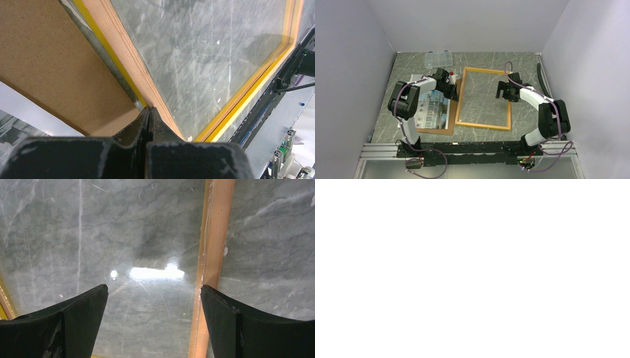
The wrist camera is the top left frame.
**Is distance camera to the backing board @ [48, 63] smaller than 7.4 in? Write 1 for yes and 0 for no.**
1

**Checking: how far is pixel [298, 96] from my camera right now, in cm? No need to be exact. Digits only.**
61

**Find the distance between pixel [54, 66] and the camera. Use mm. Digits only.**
106

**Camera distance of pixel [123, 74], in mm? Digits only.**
140

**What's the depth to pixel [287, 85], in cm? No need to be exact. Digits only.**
42

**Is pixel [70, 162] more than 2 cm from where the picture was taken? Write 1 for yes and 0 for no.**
1

